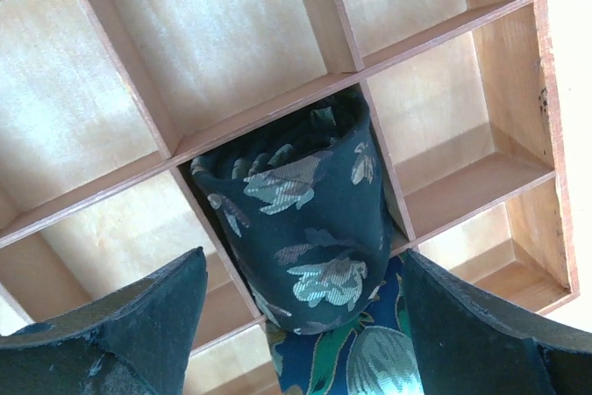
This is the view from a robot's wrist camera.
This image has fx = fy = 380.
Is the gap between the fingertips and the fabric at x=288, y=182 smaller than 3 in?
=> Yes
